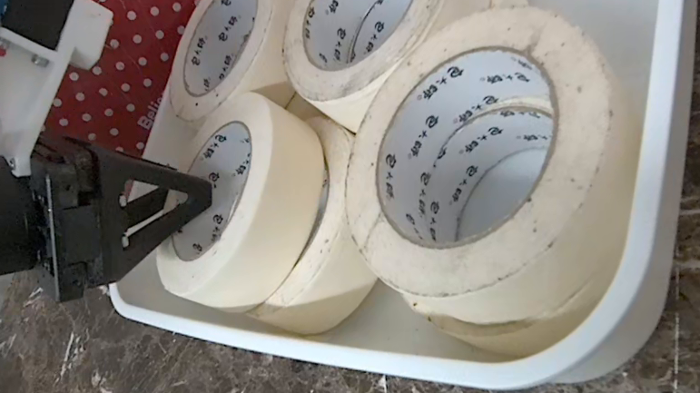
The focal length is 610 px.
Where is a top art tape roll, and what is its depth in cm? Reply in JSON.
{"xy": [495, 146], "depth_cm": 30.3}
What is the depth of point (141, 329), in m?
0.501
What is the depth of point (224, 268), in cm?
31.2
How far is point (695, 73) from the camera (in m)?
0.267
